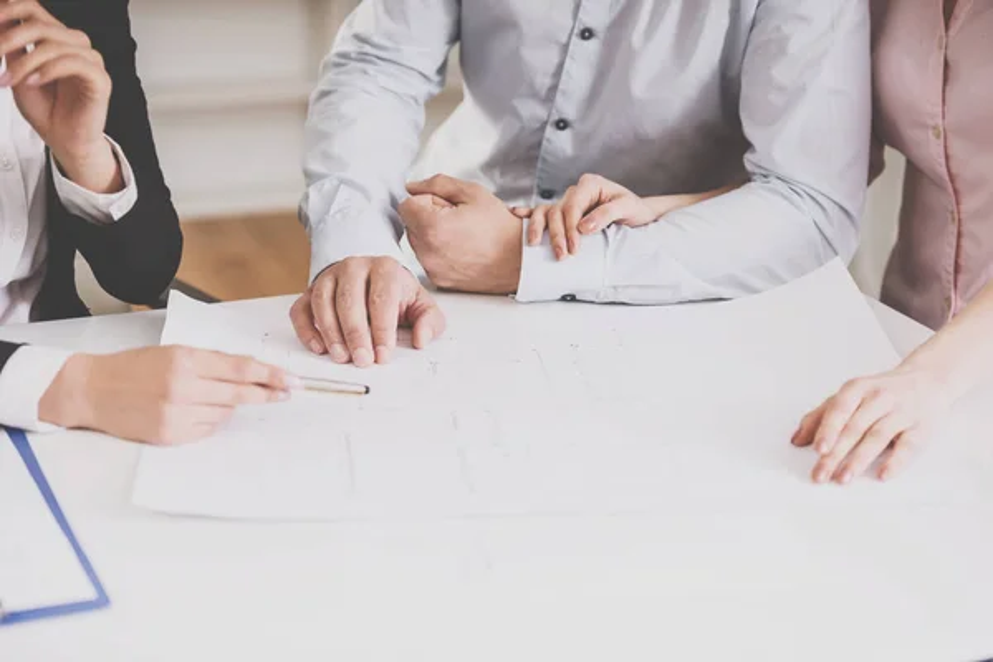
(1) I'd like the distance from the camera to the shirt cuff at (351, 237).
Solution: Depth: 1.65 m.
